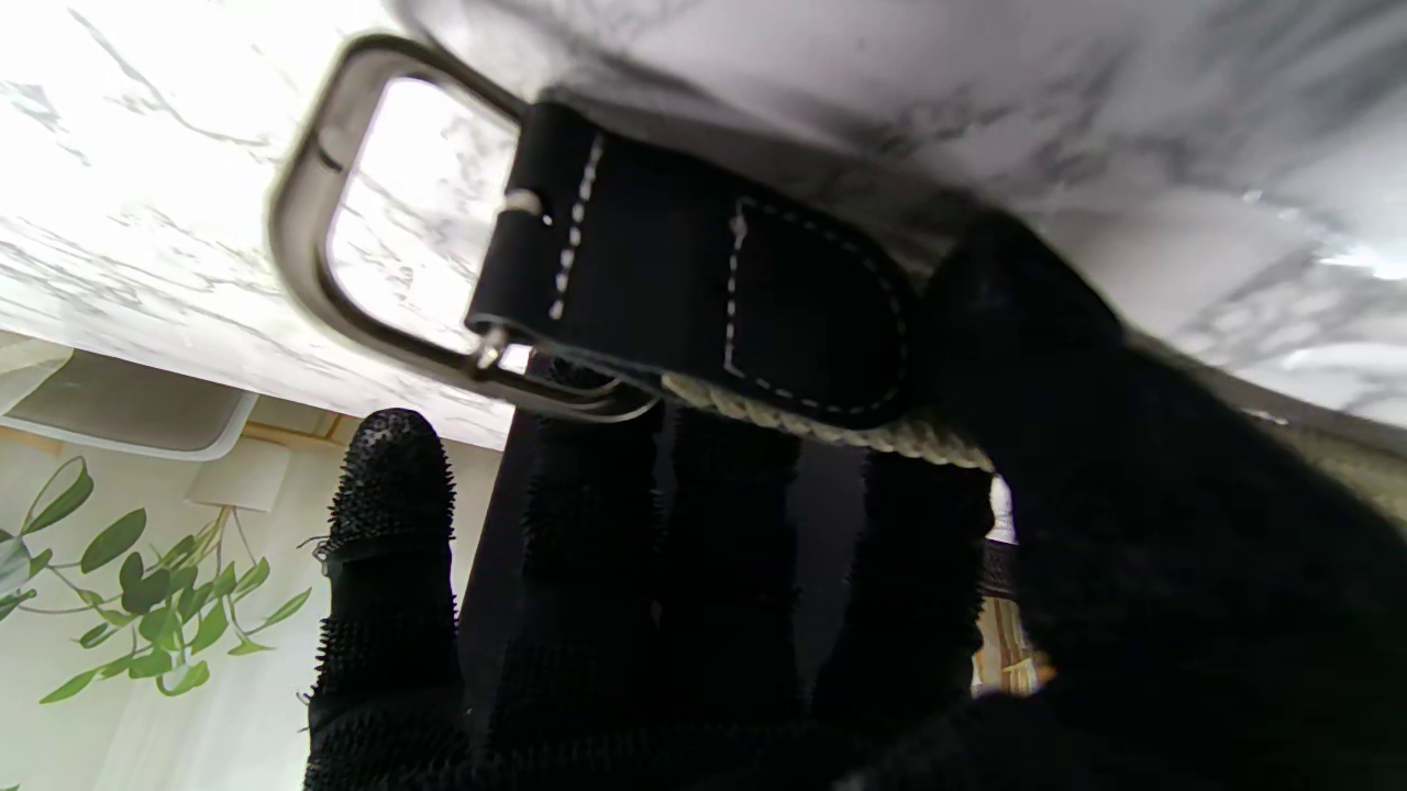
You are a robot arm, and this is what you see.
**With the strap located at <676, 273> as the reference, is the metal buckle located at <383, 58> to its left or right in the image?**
left

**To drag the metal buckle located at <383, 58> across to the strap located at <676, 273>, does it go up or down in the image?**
down

